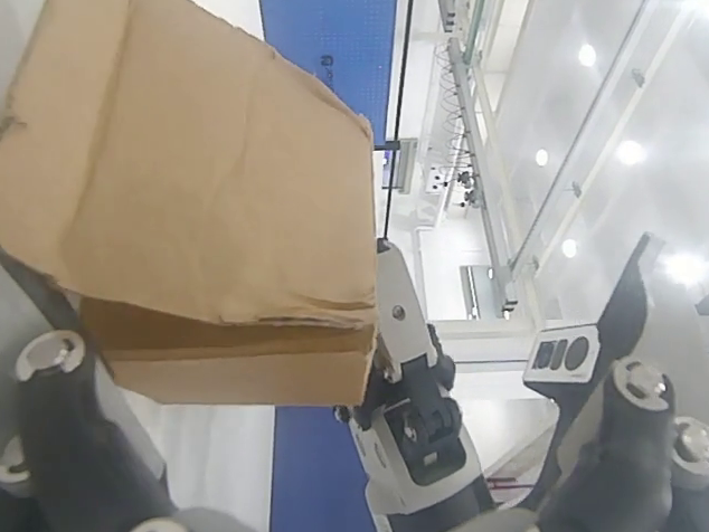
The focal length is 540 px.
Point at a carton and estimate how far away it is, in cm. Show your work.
Position in the image: (192, 159)
Edge pixels: (17, 68), (370, 356)
Size in the image = √((370 − 17)² + (356 − 68)²) = 456 px
Real size ≈ 8.9 cm
Distance from the camera = focal length × real size ÷ size in the image = 540 × 8.9 ÷ 456 = 10.5 cm
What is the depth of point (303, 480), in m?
0.565
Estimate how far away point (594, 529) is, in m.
0.064
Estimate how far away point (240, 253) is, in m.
0.107
